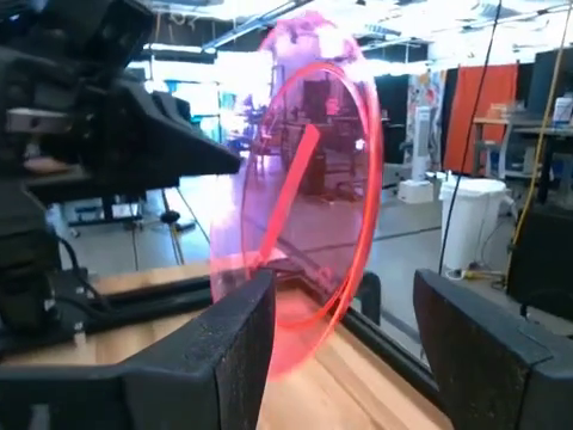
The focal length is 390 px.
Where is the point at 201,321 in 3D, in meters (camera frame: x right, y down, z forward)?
(-0.016, 0.020, 0.073)

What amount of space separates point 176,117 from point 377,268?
8.750 ft

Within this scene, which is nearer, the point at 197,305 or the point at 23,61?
the point at 23,61

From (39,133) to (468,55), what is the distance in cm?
540.5

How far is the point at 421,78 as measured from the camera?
4609mm

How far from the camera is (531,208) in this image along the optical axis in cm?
202.2

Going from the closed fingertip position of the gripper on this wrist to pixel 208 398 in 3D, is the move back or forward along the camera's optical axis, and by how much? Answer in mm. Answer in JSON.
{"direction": "back", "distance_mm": 52}

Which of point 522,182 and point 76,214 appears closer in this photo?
point 522,182

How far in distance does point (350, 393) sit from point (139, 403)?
399 millimetres

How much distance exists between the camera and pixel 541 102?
2.656m

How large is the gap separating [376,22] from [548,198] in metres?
3.205

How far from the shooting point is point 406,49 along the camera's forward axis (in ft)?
15.829

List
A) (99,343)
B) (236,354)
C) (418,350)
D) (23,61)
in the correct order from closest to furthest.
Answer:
(236,354), (23,61), (99,343), (418,350)

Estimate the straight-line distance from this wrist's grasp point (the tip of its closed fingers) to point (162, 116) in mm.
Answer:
178

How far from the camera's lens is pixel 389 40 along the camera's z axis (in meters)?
4.827

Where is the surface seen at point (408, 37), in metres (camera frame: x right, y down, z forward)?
(1.551, -2.238, 4.769)

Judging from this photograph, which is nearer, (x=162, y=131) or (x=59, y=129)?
(x=59, y=129)

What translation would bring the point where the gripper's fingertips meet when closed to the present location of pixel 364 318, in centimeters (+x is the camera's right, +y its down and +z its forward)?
(8.6, 11.7, 39.4)

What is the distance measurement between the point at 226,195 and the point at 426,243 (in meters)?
3.261

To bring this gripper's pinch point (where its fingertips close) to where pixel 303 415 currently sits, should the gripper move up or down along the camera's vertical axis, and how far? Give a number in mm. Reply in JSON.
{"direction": "down", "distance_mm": 173}

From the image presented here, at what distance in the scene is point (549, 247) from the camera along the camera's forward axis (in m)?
1.960

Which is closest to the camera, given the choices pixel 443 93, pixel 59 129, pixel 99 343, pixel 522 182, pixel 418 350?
pixel 59 129

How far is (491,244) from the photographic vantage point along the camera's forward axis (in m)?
2.763

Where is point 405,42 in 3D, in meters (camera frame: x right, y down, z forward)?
(1.508, -2.182, 4.782)

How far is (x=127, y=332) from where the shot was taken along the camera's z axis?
50.7cm

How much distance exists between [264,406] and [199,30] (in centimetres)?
541.0

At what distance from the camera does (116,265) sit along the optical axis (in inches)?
107.30
